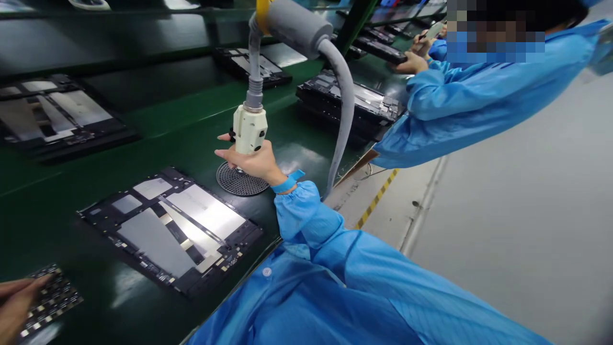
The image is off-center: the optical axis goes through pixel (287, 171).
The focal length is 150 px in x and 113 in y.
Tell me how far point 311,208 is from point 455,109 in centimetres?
72.6

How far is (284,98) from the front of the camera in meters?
0.481

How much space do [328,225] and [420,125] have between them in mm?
837

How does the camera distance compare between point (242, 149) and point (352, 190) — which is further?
point (352, 190)

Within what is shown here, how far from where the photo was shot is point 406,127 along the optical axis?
0.788 metres

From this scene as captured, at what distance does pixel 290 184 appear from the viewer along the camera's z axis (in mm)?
269

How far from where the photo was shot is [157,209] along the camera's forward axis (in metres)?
0.254

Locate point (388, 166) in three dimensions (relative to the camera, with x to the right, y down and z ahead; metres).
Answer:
(0.649, -0.045, 0.973)

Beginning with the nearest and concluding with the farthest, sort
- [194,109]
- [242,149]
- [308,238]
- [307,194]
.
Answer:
[242,149] → [307,194] → [308,238] → [194,109]

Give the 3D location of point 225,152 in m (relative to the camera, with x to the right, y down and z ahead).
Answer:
(-0.096, -0.038, 0.235)

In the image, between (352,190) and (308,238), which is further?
(352,190)

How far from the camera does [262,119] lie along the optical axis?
170 mm

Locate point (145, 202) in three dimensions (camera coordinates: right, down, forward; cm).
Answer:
(-23.9, 7.0, 25.5)

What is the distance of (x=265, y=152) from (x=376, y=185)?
144.4 cm

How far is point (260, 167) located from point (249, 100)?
0.125 metres

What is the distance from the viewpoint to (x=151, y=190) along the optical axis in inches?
10.39

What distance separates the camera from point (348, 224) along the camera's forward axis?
1.150 m

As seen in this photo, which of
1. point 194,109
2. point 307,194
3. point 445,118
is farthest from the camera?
point 445,118

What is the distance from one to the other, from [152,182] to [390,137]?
0.991 metres

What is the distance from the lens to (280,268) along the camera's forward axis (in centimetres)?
36.2

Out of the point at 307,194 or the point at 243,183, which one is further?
the point at 243,183

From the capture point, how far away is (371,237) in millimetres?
261

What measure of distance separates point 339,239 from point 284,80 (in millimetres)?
633
